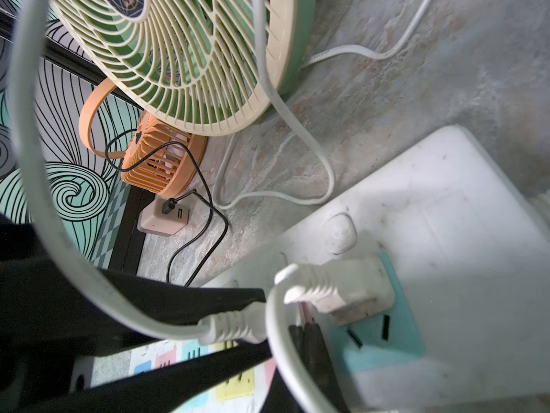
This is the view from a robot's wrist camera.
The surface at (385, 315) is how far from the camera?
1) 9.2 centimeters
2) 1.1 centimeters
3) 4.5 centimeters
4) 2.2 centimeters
1)
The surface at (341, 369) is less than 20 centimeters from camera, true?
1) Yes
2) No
1)
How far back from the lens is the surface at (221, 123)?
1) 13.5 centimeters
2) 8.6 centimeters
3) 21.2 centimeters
3)
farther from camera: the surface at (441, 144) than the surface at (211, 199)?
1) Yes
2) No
2)
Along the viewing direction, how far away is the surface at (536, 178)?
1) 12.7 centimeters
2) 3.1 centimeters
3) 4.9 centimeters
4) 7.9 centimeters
4)
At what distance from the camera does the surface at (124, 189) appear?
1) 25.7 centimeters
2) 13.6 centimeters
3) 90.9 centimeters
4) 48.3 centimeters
4)
